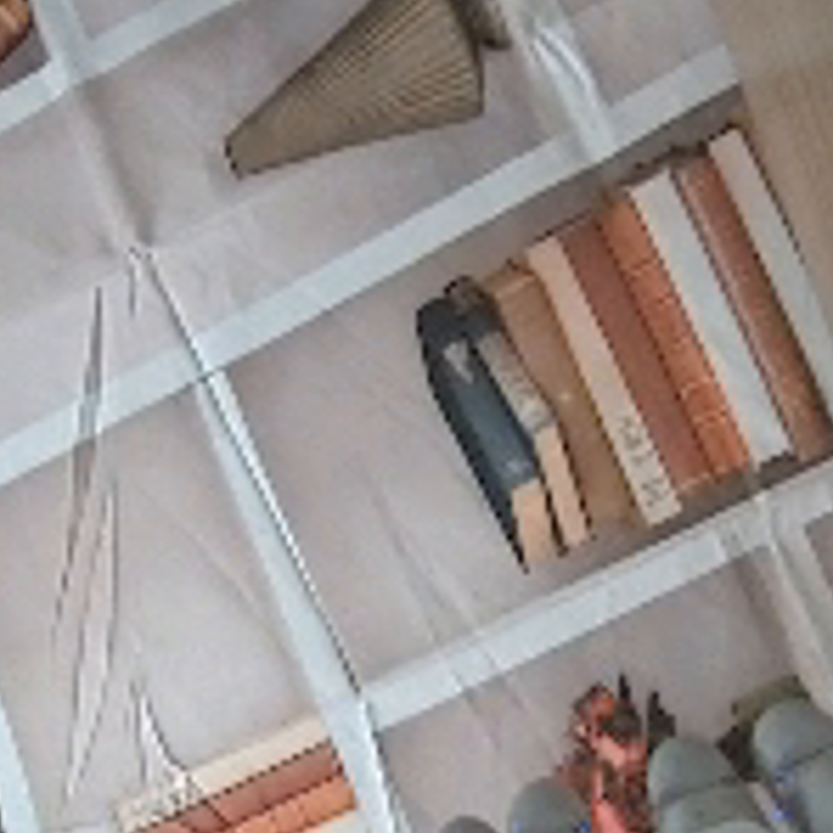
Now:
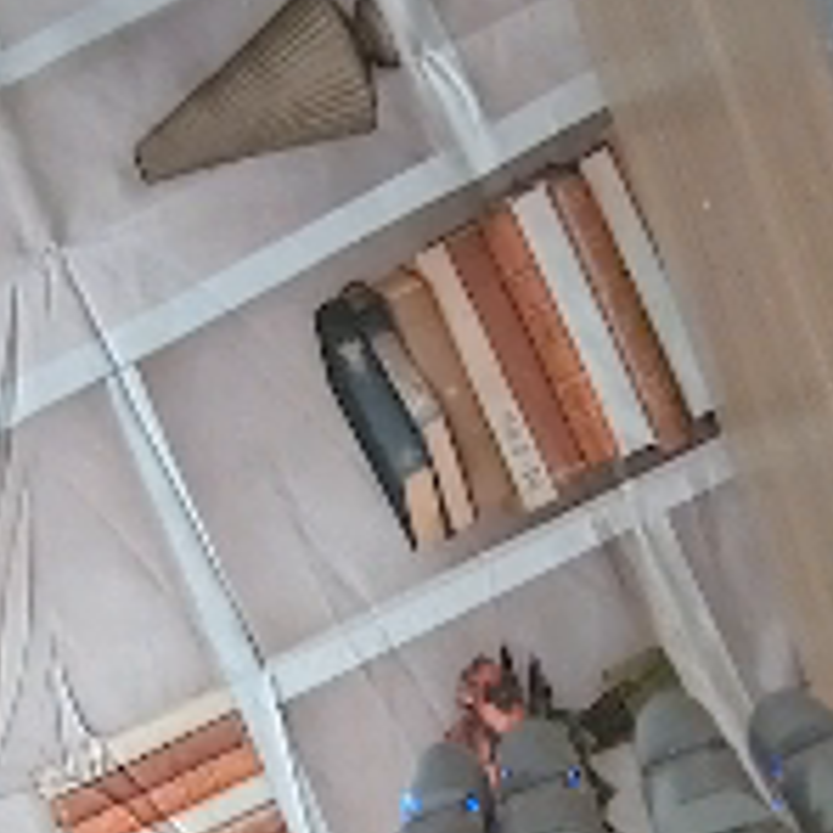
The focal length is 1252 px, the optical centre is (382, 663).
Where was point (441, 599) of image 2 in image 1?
[552, 621]
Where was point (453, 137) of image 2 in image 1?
[567, 121]
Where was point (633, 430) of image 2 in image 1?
[767, 436]
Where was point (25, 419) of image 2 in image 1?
[107, 428]
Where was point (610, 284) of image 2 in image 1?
[742, 277]
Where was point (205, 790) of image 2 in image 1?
[295, 826]
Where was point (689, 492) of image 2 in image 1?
[830, 504]
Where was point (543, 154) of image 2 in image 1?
[666, 137]
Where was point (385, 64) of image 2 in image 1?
[494, 45]
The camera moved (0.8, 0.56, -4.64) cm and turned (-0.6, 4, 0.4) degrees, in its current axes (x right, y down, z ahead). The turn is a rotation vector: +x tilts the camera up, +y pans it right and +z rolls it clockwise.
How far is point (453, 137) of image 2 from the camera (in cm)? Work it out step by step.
Same point in image 1: (567, 121)
Lens distortion: small, but non-square pixels can throw off triangulation
Estimated depth: about 59.6 cm
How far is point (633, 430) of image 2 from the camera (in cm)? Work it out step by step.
Same point in image 1: (767, 436)
Lens distortion: small, but non-square pixels can throw off triangulation
Estimated depth: about 57.9 cm
